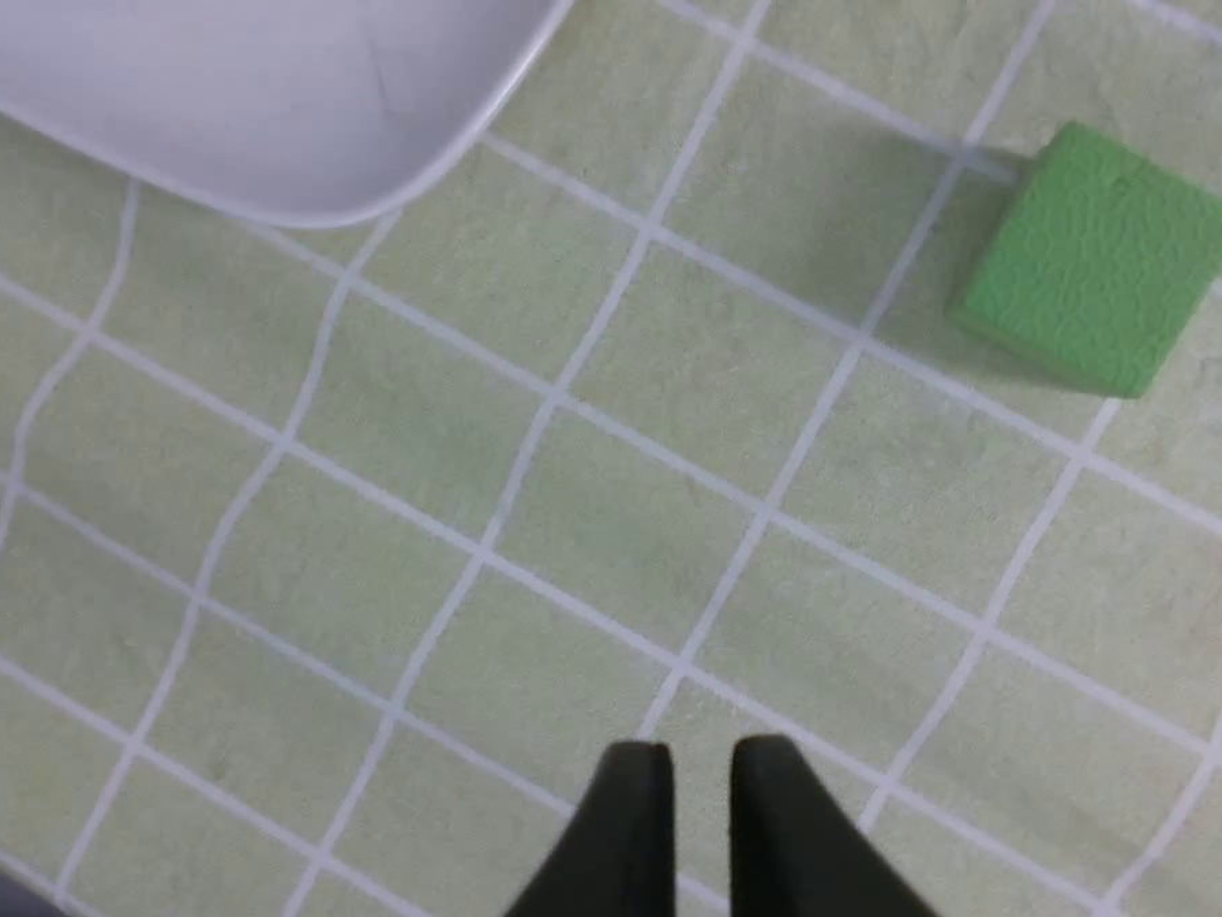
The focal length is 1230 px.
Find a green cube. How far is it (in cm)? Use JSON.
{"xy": [1095, 259], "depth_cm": 21.0}
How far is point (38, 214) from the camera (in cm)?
27.0
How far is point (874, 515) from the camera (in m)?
0.25
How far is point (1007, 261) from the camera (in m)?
0.21
